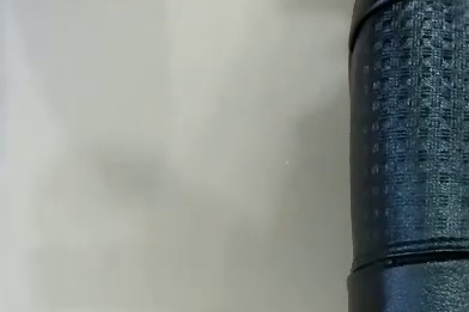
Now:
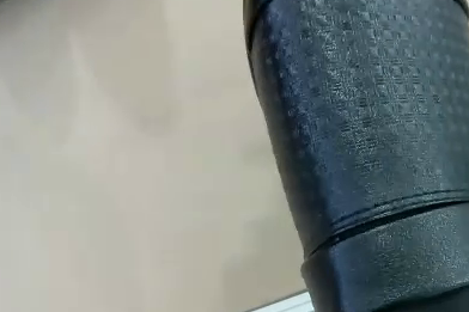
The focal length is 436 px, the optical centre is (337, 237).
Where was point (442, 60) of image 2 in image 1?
moved
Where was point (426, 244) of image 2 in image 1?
moved
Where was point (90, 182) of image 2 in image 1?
[31, 235]
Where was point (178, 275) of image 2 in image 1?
out of view
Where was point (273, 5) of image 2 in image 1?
moved
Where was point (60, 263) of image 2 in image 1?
out of view
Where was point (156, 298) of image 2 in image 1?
out of view
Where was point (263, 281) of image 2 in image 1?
out of view
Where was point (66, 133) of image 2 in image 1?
out of view
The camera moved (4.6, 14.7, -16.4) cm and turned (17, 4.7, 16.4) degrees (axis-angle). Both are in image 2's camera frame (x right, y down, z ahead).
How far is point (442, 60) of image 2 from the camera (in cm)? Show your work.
Same point in image 1: it moved, so can't triangulate
Depth ~ 10.9 cm
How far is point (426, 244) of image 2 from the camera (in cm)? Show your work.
Same point in image 1: it moved, so can't triangulate
Depth ~ 10.1 cm
